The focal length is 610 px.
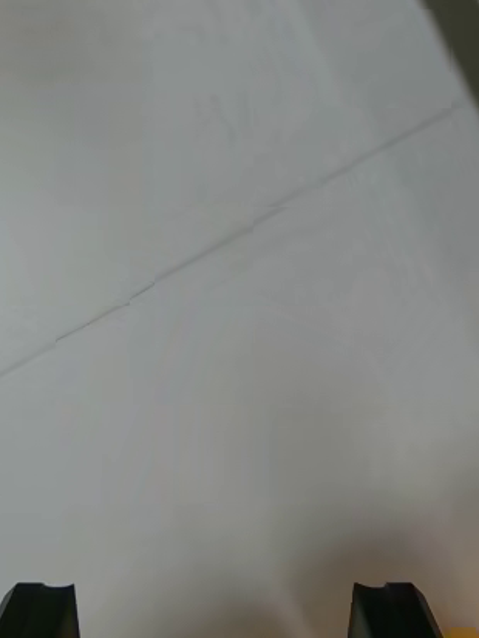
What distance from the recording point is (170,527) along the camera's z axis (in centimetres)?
24.4

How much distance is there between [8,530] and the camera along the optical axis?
0.252 meters

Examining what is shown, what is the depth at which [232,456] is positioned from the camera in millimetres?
236

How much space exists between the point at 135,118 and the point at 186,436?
0.120m

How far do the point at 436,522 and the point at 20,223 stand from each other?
0.629ft

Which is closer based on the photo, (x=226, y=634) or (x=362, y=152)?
(x=362, y=152)

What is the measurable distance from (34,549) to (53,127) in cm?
17.0

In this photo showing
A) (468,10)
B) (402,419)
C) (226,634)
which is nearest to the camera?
(468,10)

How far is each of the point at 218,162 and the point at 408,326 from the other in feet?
0.292

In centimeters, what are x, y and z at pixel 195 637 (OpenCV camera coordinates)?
(-1.8, 13.1, 25.2)

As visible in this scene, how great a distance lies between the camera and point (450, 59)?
8.00 inches

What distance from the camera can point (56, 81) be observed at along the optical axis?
213mm

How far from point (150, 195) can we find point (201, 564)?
0.146m

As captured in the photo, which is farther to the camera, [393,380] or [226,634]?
[226,634]

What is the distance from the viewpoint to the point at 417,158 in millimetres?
212

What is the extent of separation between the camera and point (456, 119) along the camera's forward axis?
8.24 inches

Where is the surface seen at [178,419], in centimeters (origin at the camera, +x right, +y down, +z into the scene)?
(-2.4, 3.9, 23.5)

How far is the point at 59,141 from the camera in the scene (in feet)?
0.714

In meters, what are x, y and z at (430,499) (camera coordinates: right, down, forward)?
(0.071, 0.067, 0.230)

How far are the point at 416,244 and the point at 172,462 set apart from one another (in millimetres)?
122

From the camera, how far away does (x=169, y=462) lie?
0.239m

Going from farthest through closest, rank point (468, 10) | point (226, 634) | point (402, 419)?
point (226, 634)
point (402, 419)
point (468, 10)

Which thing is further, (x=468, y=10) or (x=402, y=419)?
(x=402, y=419)
